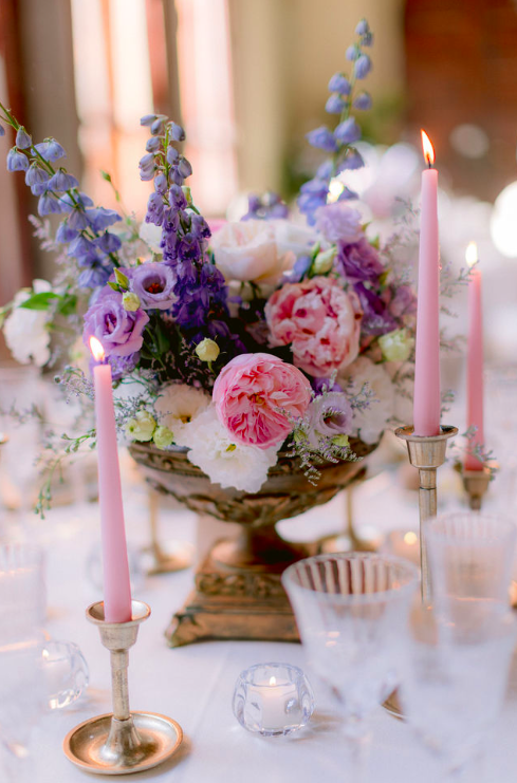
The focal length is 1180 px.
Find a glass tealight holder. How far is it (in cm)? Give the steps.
Location: (273, 700)
Endpoints: (234, 698), (313, 700)
Size in pixels = √((313 − 234)² + (700 − 698)²) = 79 px
True size ≈ 7.0 cm
Depth = focal length × true size ÷ size in pixels = 1180 × 7.0 ÷ 79 = 104.6 cm
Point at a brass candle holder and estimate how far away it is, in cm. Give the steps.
Location: (427, 489)
Endpoints: (425, 601), (427, 436)
Size in pixels = √((427 − 425)² + (601 − 436)²) = 165 px
True size ≈ 14.3 cm
Depth = focal length × true size ÷ size in pixels = 1180 × 14.3 ÷ 165 = 102.3 cm
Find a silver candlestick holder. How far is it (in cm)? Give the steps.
Location: (121, 726)
Endpoints: (123, 772), (131, 601)
Size in pixels = √((131 − 123)² + (772 − 601)²) = 171 px
True size ≈ 14.5 cm
Depth = focal length × true size ÷ size in pixels = 1180 × 14.5 ÷ 171 = 100.1 cm
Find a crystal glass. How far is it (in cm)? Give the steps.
Location: (352, 629)
Endpoints: (348, 555), (361, 772)
Size in pixels = √((361 − 348)² + (772 − 555)²) = 217 px
True size ≈ 16.5 cm
Depth = focal length × true size ÷ size in pixels = 1180 × 16.5 ÷ 217 = 89.7 cm
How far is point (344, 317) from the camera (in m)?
1.126
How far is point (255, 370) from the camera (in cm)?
105.1
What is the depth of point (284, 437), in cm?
107.2
